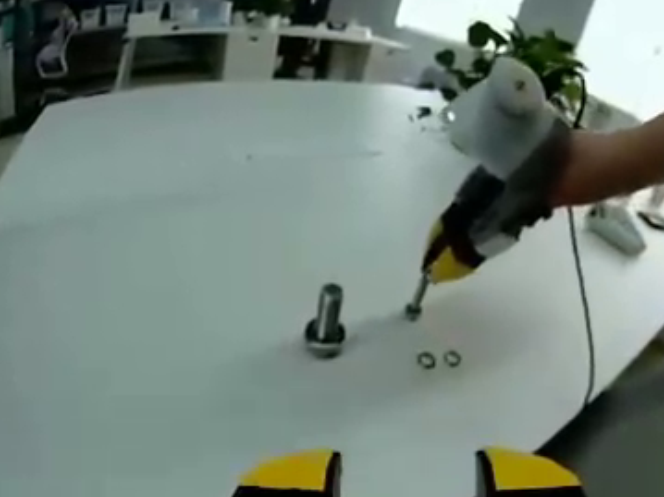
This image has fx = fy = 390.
Could you figure out which of the spot at pixel 402,449 and the spot at pixel 198,133 is farther away? Tell me briefly.
Answer: Looks like the spot at pixel 198,133.
Not the pixel distance, the real one: how far is the spot at pixel 402,449 from the spot at pixel 663,292? Answer in a sentence.
Answer: They're about 0.597 m apart.
From the spot at pixel 404,307, how far is the spot at pixel 198,133? Answer in a sentence.
Answer: They're about 0.553 m apart.
Give me the range from the camera to the spot at pixel 437,26. Tell me briefly.
Answer: Estimated at 3.792 m.
What's the distance between the spot at pixel 300,6 and the spot at pixel 437,26? Tell me briefly.
Answer: Just about 1.550 m.
Could you estimate how far the spot at pixel 300,6 is from the camera? Answer in a sentence.
Answer: I'd estimate 3.340 m.
What distance is the spot at pixel 86,351 from the camera at? Answer in a sentence.
Answer: I'd estimate 0.301 m.
In this picture, how far from the camera is the spot at pixel 663,292? Tell me briefly.
Answer: Approximately 0.515 m.
